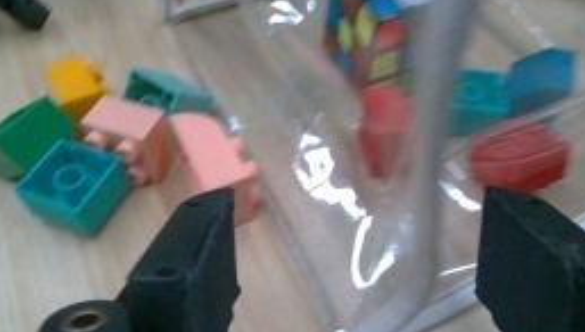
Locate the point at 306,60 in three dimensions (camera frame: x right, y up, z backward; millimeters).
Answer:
(9, 63, -299)

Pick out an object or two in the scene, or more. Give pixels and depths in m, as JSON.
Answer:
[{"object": "pink brick", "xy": [215, 160], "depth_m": 0.209}]

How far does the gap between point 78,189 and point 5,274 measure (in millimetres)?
46

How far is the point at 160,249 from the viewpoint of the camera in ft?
0.253

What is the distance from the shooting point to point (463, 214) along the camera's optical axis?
0.228m

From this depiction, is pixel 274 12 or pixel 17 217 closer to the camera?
pixel 17 217

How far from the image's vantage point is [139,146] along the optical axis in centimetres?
22.0

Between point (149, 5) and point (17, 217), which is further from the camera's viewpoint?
point (149, 5)

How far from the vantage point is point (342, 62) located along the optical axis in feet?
0.925

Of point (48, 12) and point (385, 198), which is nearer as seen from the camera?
point (385, 198)

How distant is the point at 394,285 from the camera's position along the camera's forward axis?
0.674 ft

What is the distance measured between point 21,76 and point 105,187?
0.396 ft

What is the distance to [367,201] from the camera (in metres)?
0.234

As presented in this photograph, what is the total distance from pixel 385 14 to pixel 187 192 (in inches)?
4.90

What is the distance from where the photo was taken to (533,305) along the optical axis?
0.248 ft

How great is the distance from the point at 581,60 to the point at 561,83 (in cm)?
7.8

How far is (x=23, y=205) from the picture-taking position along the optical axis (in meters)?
0.233

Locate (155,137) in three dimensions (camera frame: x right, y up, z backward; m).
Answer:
(-0.061, 0.013, -0.226)
